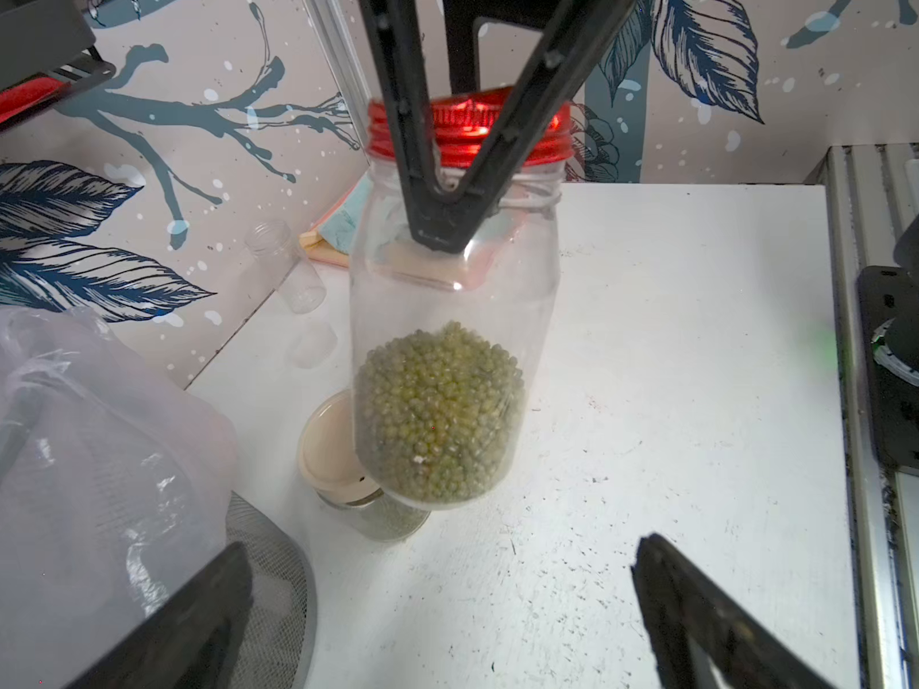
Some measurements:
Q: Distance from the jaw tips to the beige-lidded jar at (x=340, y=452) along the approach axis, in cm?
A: 15.4
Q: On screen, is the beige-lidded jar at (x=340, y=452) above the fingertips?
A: yes
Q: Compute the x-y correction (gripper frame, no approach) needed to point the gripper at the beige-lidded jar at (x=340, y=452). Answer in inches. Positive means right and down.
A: -2.8, 4.3
